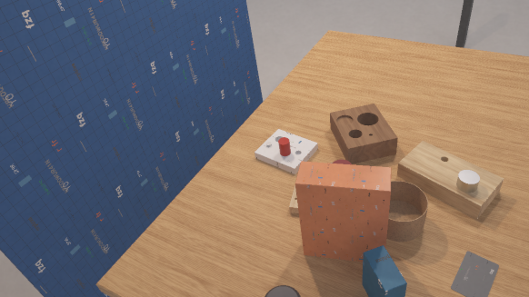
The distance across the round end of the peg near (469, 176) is 4 centimetres.
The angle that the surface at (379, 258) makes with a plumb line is 90°.
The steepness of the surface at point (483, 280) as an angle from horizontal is 0°.
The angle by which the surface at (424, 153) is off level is 0°.
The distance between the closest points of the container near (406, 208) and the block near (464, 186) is 5 centimetres.
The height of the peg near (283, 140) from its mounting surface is 4 centimetres.
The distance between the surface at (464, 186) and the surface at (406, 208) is 12 centimetres.
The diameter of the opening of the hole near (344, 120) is 4 centimetres.
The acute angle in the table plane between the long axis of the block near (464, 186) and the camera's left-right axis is 49°.
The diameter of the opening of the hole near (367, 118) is 5 centimetres.
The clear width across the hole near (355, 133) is 3 centimetres.
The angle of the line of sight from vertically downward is 49°.
